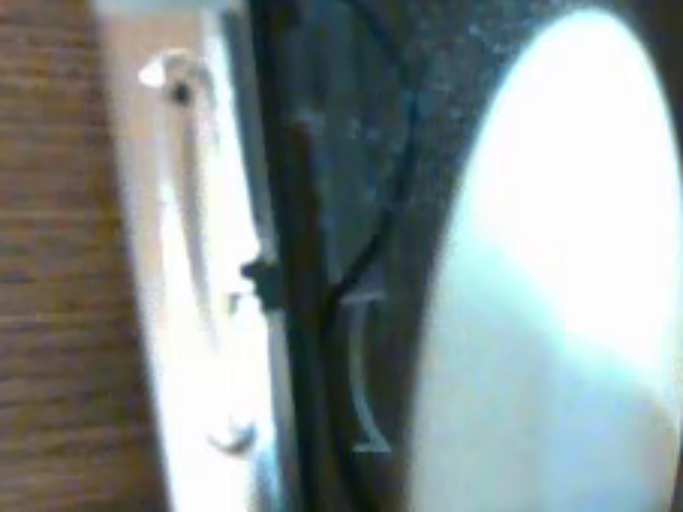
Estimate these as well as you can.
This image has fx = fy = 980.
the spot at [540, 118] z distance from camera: 3.1 inches.
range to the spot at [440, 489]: 2.9 inches.
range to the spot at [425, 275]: 2.8 inches.
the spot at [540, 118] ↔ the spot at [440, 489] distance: 1.2 inches.
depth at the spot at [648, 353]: 3.5 inches.
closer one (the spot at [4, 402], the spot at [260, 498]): The spot at [260, 498].
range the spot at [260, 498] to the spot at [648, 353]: 1.6 inches.
